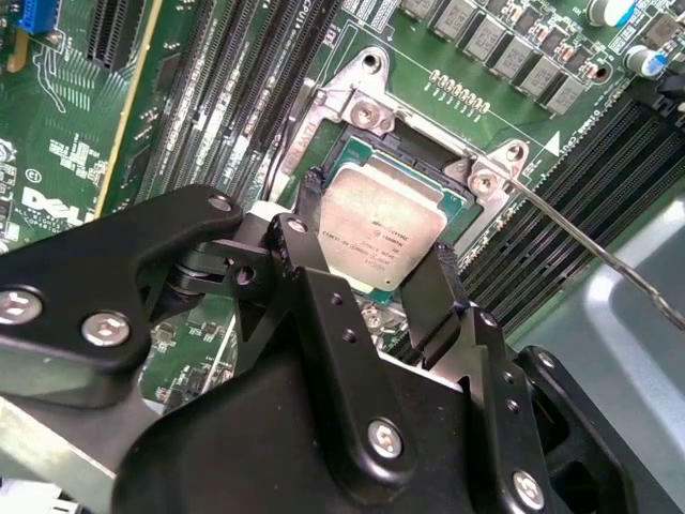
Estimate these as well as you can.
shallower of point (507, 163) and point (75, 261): Point (75, 261).
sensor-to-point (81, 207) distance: 15 cm.
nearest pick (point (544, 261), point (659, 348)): Point (659, 348).
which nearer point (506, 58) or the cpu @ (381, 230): Point (506, 58).
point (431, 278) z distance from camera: 14 cm.
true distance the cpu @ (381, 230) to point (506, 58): 6 cm.
